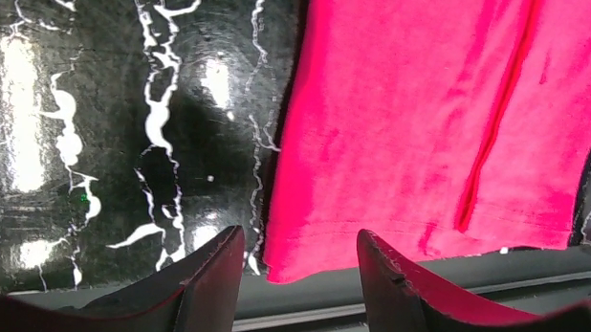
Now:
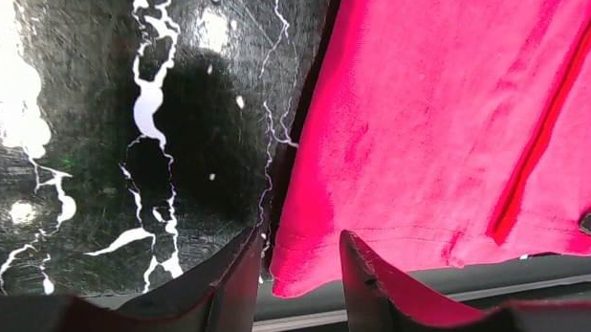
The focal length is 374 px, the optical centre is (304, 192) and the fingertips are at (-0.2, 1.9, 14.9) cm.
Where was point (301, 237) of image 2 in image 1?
[287, 228]
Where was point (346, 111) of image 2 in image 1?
[317, 118]
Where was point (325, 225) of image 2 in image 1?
[308, 217]
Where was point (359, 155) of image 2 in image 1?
[332, 155]
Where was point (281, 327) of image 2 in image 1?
[281, 320]
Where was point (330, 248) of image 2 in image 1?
[314, 238]
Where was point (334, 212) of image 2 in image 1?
[315, 206]
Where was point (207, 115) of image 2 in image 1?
[204, 127]
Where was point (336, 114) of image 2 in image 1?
[308, 121]
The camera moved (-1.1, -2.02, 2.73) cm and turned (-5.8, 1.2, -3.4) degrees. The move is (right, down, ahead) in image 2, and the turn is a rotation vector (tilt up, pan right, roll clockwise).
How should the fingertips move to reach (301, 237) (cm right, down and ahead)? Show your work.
In image 1: (287, 228)
Lens distortion: small
Corrected for the turn = (287, 228) rotated by (5.8, -1.2, 3.4) degrees = (278, 189)
Shift in y = 189 − 237 = -48 px
Pixels from centre = 189 − 192 = -3 px
Depth = (focal length × move down − pixels from centre × move ahead) / shift = (374 × (-2.02) − (-3) × 2.73) / (-48) = (-755.48 − (-8.19)) / (-48) = -747.29 / (-48) = 15.6 cm
Right of the camera = (x − centre x) × depth / focal length = (301 − 304) × 15.6 / 374 = -0.1 cm
Down from the camera = (y − centre y) × depth / focal length = (237 − 192) × 15.6 / 374 = 1.9 cm
Offset = (right, down, depth) − fingertips = (-0.1, 1.9, 15.6) − (-0.2, 1.9, 14.9) = (0.1, 0.0, 0.7) cm
Between the fingers? yes
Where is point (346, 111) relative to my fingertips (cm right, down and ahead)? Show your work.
In image 1: (317, 118)
Lens distortion: small
Corrected for the turn = (317, 118) rotated by (5.8, -1.2, 3.4) degrees = (315, 78)
Shift in y = 78 − 111 = -33 px
Pixels from centre = 78 − 192 = -114 px
Depth = (focal length × move down − pixels from centre × move ahead) / shift = (374 × (-2.02) − (-114) × 2.73) / (-33) = (-755.48 − (-311.22)) / (-33) = -444.26 / (-33) = 13.5 cm
Right of the camera = (x − centre x) × depth / focal length = (346 − 304) × 13.5 / 374 = 1.5 cm
Down from the camera = (y − centre y) × depth / focal length = (111 − 192) × 13.5 / 374 = -2.9 cm
Offset = (right, down, depth) − fingertips = (1.5, -2.9, 13.5) − (-0.2, 1.9, 14.9) = (1.7, -4.8, -1.4) cm
Between the fingers? no
